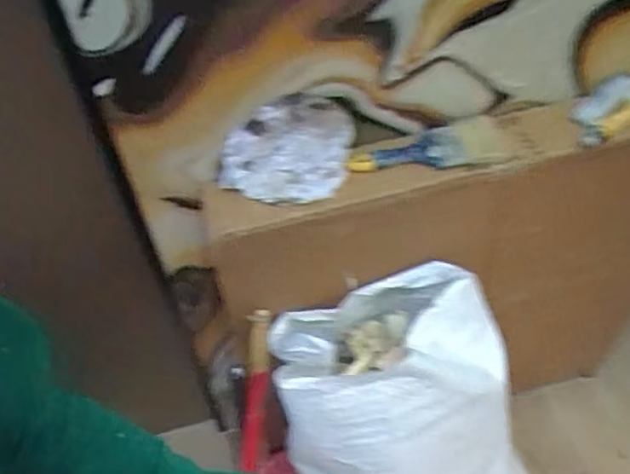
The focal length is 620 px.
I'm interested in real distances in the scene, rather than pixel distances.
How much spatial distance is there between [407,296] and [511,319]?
0.282 metres

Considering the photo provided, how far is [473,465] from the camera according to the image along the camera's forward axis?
3.146 ft

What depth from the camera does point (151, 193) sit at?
860 mm

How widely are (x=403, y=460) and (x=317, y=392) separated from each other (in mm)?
187

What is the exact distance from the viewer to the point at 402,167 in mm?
845

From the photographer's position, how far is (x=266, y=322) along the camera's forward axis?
3.107 ft

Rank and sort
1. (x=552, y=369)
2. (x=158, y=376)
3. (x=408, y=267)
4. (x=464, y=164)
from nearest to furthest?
(x=464, y=164), (x=408, y=267), (x=158, y=376), (x=552, y=369)

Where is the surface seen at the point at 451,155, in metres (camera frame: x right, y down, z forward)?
(0.185, -0.110, 0.837)

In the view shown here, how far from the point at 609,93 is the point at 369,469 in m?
0.651

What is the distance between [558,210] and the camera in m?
0.931

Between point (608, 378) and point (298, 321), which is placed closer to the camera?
point (298, 321)

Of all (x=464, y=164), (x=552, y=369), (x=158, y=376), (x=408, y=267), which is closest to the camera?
(x=464, y=164)

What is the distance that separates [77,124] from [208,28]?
20.0 cm

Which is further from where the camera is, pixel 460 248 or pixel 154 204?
pixel 460 248

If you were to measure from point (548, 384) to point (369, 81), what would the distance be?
38.58 inches

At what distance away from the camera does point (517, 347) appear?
1.289 metres

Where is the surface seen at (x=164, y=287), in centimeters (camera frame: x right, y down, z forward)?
(-24.9, 8.4, 102.5)

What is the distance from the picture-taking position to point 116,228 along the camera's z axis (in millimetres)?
919

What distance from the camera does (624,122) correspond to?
34.45 inches

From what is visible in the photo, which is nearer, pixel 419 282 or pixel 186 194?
pixel 186 194

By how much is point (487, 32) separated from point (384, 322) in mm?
447

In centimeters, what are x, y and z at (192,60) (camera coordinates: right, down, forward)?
(-14.6, -21.1, 74.1)

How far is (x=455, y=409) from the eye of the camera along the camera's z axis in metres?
0.880
